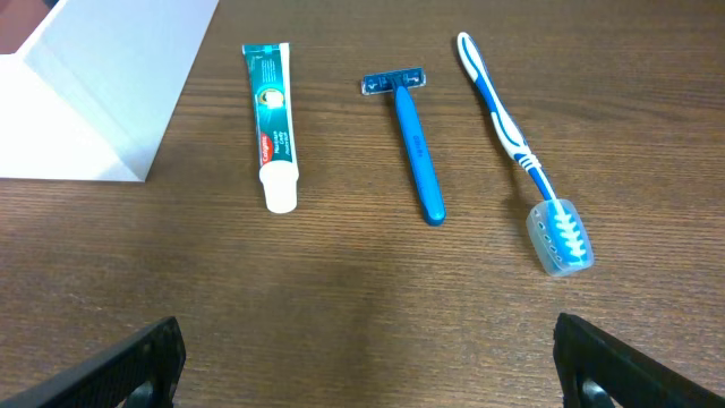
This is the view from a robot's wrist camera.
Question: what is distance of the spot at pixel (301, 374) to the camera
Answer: Around 170 millimetres

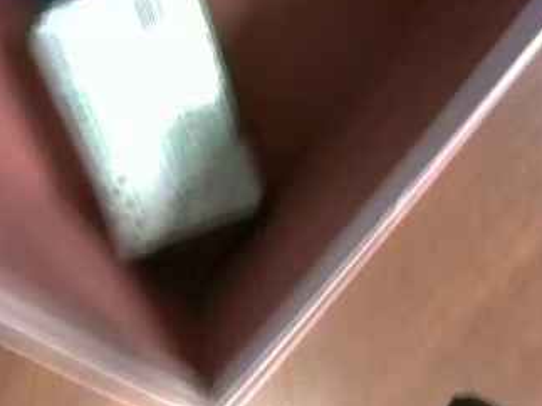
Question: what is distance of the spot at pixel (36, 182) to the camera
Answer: Around 208 millimetres

